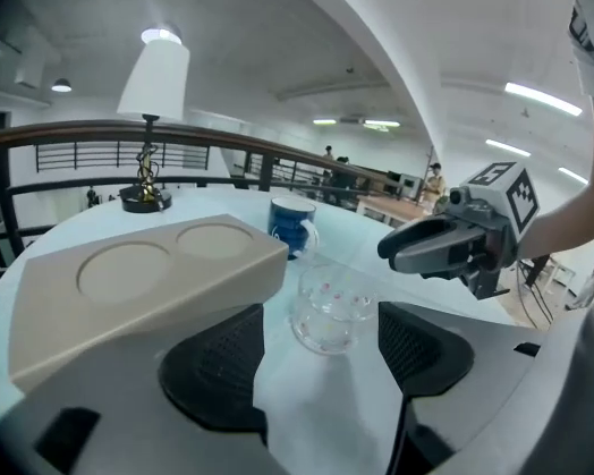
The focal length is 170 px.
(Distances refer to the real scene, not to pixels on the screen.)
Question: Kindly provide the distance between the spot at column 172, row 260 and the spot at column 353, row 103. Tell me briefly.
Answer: My estimate is 618 centimetres.

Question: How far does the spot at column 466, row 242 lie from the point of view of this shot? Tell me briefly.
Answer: That's 12 centimetres.

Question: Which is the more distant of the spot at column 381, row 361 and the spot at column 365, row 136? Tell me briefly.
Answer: The spot at column 365, row 136 is further.

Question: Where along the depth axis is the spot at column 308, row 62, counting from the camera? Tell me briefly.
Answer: 291 centimetres, roughly.

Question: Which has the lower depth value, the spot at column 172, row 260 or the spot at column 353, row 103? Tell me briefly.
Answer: The spot at column 172, row 260 sits closer.

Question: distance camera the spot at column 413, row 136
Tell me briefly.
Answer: I'd estimate 430 centimetres.

